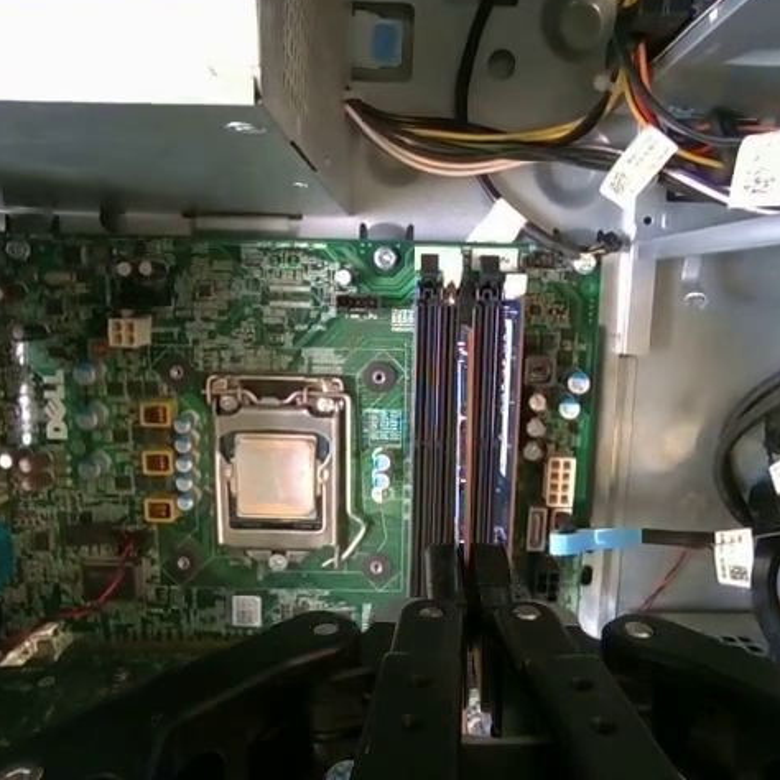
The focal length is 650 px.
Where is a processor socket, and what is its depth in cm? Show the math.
Pixel: (280, 427)
Opposite edges: (278, 376), (278, 550)
Apparent span = 550 - 376 = 174 px
True span ~ 6.7 cm
Depth = focal length * true span / apparent span = 650 * 6.7 / 174 = 25.0 cm
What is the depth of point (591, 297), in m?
0.239
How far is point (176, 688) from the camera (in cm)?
9.0
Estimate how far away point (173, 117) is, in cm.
10.0
